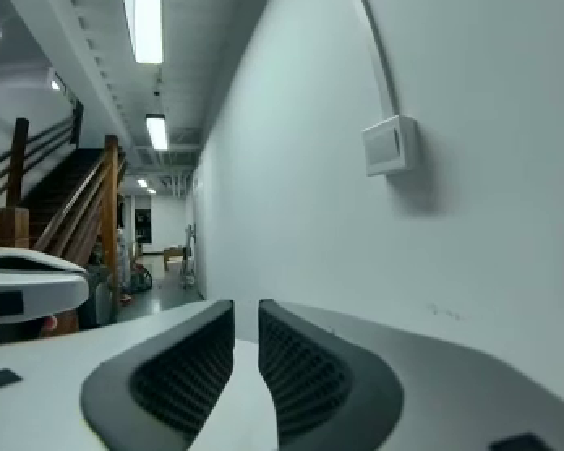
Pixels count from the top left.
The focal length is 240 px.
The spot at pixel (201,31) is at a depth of 1.39 m.
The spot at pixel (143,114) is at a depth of 2.61 m.
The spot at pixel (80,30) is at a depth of 1.01 m.
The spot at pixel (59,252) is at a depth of 1.34 m.
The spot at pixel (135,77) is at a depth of 1.80 m.
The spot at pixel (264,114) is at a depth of 0.98 m.
